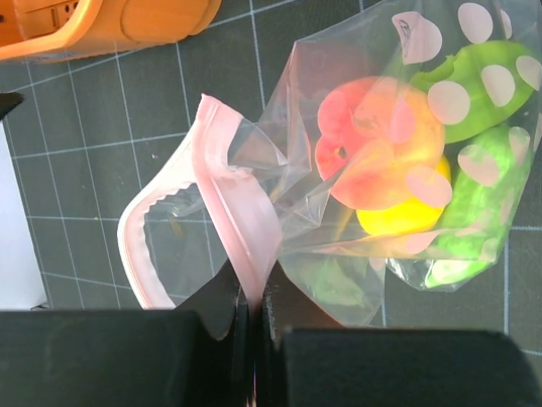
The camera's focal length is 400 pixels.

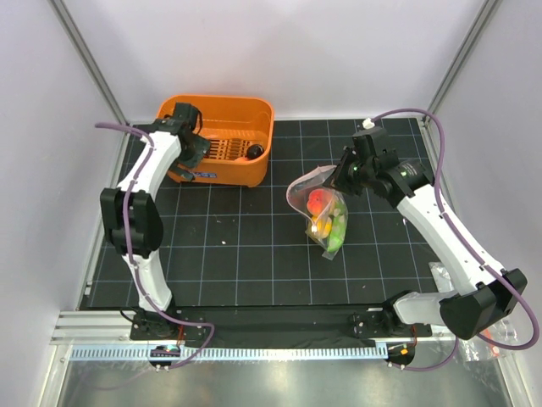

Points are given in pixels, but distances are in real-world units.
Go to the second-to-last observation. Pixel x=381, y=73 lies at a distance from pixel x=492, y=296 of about 0.21 m.
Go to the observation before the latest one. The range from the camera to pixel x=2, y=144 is 0.69 m.
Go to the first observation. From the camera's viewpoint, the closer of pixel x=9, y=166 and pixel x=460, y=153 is pixel x=460, y=153.
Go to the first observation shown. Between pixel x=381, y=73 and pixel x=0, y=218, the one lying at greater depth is pixel x=0, y=218.
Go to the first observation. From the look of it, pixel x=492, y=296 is 0.34 m from the camera.
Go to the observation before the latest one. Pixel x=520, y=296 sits 0.33 m from the camera.
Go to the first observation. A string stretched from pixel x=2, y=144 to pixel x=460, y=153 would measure 0.74 m.
